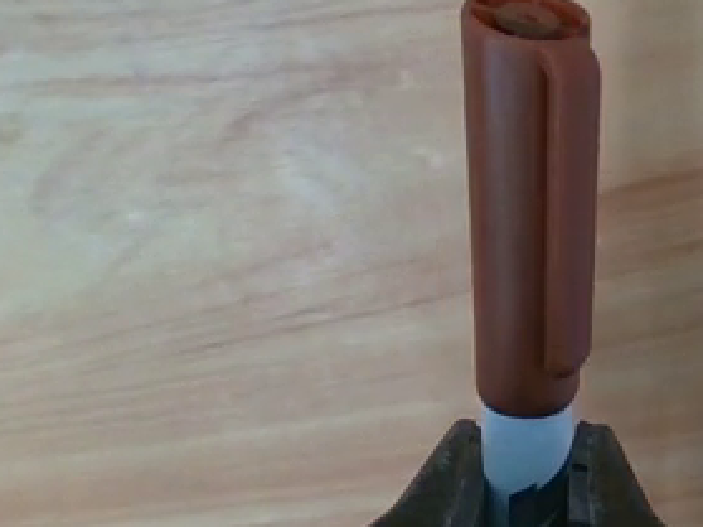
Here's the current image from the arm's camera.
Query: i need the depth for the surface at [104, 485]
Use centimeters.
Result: approx. 18.4 cm
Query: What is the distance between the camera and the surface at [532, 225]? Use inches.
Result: approx. 3.9 in
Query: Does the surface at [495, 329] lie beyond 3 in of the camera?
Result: yes
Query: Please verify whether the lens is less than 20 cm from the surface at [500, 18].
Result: yes
